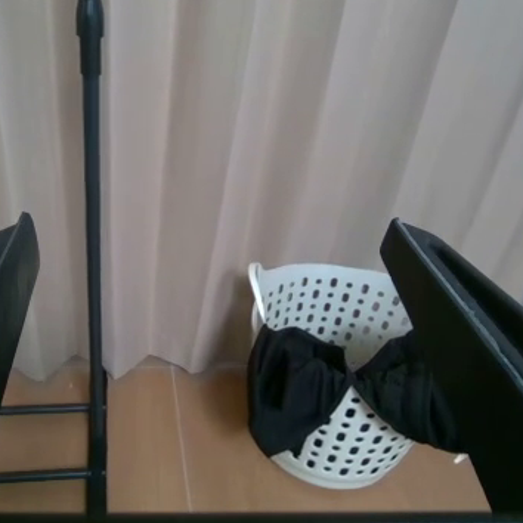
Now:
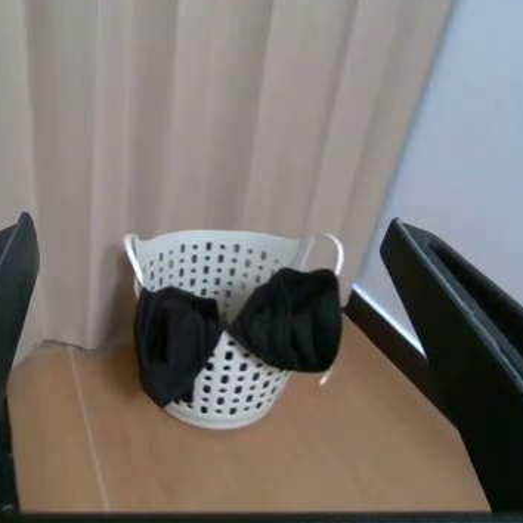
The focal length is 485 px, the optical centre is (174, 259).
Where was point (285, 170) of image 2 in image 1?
[435, 209]
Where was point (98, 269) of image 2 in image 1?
[213, 292]
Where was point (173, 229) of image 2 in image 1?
[298, 261]
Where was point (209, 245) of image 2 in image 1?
[334, 282]
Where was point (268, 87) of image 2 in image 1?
[429, 117]
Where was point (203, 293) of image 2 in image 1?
[320, 332]
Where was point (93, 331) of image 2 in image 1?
[199, 354]
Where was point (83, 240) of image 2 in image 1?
[203, 261]
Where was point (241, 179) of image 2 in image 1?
[382, 215]
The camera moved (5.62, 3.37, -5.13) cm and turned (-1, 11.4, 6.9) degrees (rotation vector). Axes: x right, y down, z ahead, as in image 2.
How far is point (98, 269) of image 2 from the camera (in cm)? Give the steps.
In image 1: (213, 292)
Lens distortion: small
With the camera's turn undone = (213, 292) rotated by (1, -11.4, -6.9) degrees = (120, 284)
Disparity in x = 120 - 98 = 22 px
Pixels from centre = 120 - 174 = -54 px
Depth = (focal length × move right - pixels from centre × move ahead) / disparity = (485 × 5.62 - (-54) × (-5.13)) / 22 = (2725.7 - 277.02) / 22 = 2448.68 / 22 = 111.3 cm
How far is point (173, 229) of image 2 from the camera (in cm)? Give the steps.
In image 1: (298, 261)
Lens distortion: small
With the camera's turn undone = (298, 261) rotated by (1, -11.4, -6.9) degrees = (198, 244)
Disparity in x = 198 - 173 = 25 px
Pixels from centre = 198 - 174 = 24 px
Depth = (focal length × move right - pixels from centre × move ahead) / disparity = (485 × 5.62 - 24 × (-5.13)) / 25 = (2725.7 - (-123.12)) / 25 = 2848.82 / 25 = 114.0 cm
